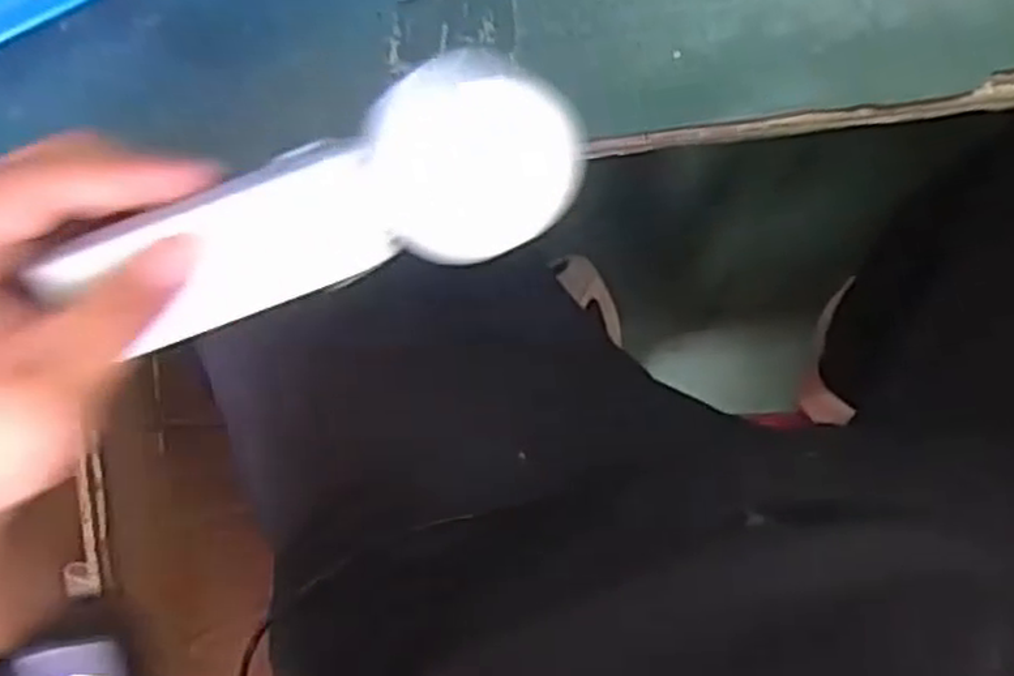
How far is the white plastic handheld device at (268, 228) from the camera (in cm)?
30.9
